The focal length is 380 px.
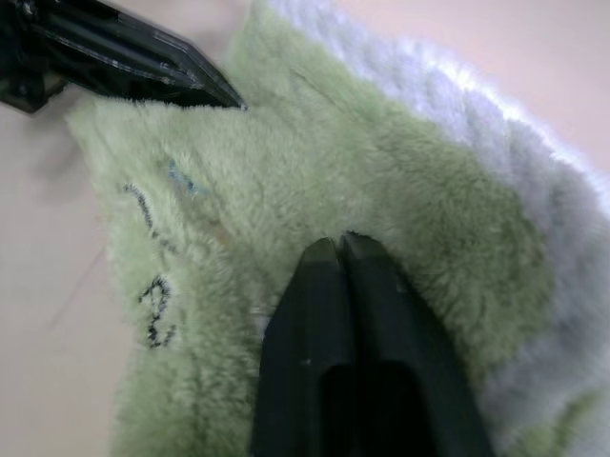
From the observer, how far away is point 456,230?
3.15 inches

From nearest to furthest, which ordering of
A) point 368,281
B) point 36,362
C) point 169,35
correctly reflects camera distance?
1. point 368,281
2. point 36,362
3. point 169,35

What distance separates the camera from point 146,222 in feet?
0.328

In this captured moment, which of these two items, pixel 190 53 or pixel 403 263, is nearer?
pixel 403 263

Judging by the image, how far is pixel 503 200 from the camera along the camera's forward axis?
0.077m

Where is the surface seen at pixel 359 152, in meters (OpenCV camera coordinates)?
(0.016, -0.020, 0.100)

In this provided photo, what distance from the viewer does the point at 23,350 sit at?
0.100m

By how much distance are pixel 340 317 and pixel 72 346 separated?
0.074 metres

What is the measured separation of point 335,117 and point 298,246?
40mm

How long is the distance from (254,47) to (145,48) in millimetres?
37

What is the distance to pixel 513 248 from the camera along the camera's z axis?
0.072 m

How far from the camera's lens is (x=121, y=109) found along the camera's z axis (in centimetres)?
12.2

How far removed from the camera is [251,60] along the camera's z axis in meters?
0.128

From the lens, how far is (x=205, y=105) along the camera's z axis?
121 mm

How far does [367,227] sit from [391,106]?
0.034 meters

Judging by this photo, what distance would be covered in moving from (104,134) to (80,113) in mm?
35

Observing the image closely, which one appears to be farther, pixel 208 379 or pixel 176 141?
pixel 176 141

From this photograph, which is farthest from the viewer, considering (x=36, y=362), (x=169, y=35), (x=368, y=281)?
(x=169, y=35)

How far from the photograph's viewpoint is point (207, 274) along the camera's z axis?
88mm

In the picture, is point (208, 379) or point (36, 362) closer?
point (208, 379)

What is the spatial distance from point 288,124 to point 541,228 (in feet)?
0.236

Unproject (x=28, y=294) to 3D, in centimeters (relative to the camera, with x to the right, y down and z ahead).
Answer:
(-8.0, 2.0, 10.9)

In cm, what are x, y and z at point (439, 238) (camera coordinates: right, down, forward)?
(3.0, 0.2, 8.1)
